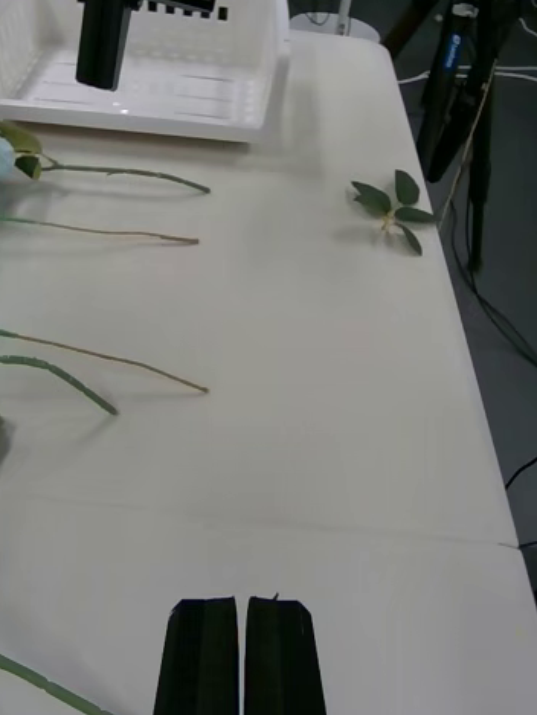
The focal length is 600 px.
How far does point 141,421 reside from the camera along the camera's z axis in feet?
1.486

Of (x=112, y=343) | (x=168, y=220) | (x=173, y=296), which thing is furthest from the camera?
(x=168, y=220)

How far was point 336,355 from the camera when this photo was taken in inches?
20.58

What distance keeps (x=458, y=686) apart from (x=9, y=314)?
0.428 metres

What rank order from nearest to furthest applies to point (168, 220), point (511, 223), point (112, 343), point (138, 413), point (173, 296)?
point (138, 413) → point (112, 343) → point (173, 296) → point (168, 220) → point (511, 223)

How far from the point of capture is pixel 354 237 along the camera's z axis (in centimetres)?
63.4

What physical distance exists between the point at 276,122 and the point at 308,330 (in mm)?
290

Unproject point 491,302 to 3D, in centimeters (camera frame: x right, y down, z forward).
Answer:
(64.8, -16.2, 175.6)

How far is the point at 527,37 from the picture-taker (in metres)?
3.158

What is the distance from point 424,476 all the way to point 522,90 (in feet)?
9.265

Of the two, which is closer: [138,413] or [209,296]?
[138,413]

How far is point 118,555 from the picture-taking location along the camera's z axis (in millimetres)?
388

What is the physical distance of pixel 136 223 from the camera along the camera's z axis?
1.977 feet

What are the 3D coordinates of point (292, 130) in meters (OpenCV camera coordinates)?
(0.031, -0.297, 0.763)

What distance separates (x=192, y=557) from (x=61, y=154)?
1.607 ft

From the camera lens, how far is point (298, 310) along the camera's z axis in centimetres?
55.1

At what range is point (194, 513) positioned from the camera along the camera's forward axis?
413 mm

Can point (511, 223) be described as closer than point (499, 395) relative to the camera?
No

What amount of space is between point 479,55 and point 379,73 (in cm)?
31.5

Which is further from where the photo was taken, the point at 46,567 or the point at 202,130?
the point at 202,130

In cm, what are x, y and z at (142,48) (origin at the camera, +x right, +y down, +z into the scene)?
(-18.3, -45.2, 83.4)

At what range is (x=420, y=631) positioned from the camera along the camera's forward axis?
15.15 inches

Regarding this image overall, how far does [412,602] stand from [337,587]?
49 millimetres
